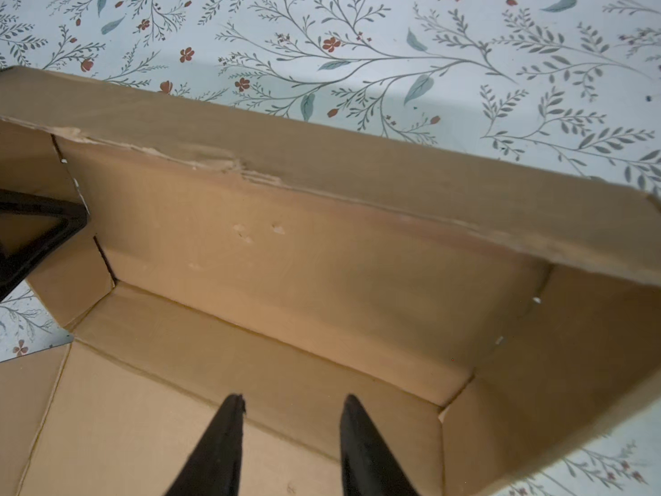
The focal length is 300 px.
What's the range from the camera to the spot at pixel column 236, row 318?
~216 millimetres
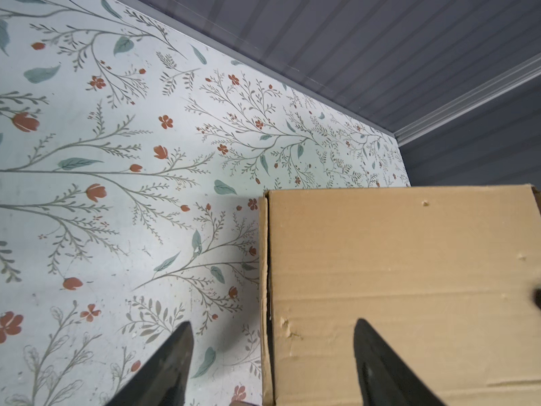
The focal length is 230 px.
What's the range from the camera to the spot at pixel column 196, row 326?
~230 millimetres
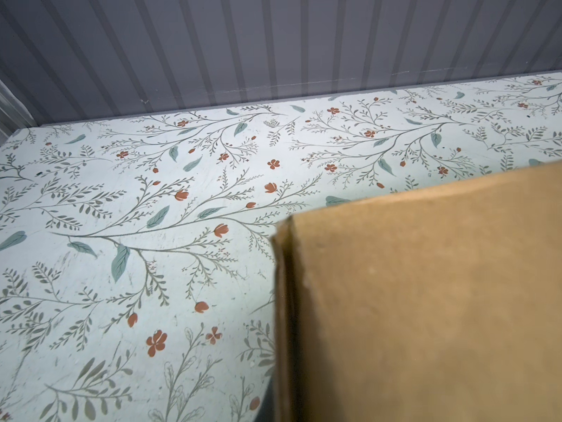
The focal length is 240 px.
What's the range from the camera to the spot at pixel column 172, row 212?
~277 millimetres
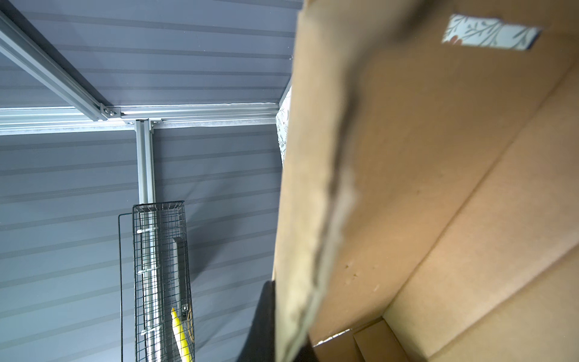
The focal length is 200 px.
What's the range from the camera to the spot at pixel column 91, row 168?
~503 millimetres
